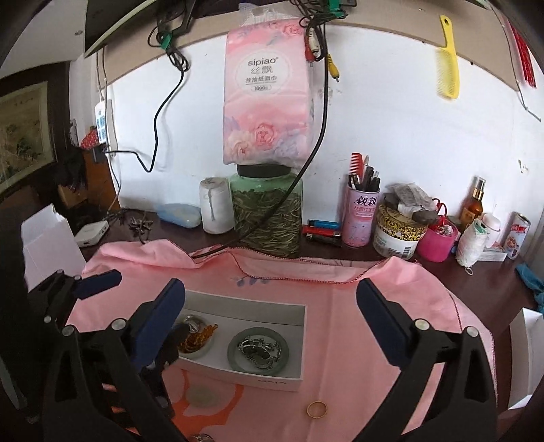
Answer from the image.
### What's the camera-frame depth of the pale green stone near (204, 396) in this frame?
0.160 m.

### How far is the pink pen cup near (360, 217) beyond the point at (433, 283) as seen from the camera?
0.107 m.

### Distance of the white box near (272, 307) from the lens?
0.234 m.

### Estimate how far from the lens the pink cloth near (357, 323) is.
0.239 m.

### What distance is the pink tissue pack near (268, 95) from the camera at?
0.255 m.

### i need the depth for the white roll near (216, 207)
0.426 m.

